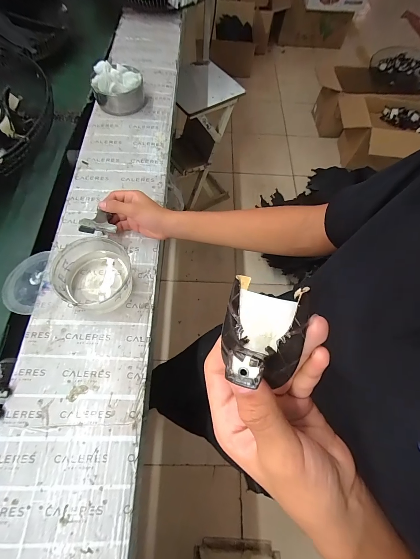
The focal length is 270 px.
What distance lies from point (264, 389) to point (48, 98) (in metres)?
0.75

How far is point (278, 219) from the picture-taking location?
425 mm

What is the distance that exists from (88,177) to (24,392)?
0.43m

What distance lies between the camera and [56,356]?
0.41m

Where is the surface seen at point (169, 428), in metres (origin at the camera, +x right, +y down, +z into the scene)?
(-0.169, 0.631, 1.130)

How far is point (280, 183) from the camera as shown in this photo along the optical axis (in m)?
1.79

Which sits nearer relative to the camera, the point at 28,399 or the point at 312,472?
the point at 312,472

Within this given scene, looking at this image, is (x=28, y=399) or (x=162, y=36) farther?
(x=162, y=36)

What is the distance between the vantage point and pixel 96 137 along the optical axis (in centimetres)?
63.5

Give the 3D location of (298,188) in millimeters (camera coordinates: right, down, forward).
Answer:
(583, -600, 1761)

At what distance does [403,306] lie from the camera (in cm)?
20.3

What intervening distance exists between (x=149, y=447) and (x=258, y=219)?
1.06 metres

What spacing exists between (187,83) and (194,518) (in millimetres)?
1828

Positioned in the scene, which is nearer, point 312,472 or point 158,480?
point 312,472

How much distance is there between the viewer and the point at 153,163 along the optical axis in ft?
1.99

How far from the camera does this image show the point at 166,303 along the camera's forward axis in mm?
1339

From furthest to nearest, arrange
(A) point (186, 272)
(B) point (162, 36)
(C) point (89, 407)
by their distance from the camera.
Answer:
1. (A) point (186, 272)
2. (B) point (162, 36)
3. (C) point (89, 407)

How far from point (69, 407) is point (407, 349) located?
0.42 metres

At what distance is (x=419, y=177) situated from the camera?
241mm

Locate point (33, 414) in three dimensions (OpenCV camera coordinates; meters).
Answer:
(-0.250, 0.192, 0.380)

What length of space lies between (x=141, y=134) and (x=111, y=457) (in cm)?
65.3

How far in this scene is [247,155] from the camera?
73.58 inches

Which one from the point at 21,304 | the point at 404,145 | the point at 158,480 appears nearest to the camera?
the point at 21,304
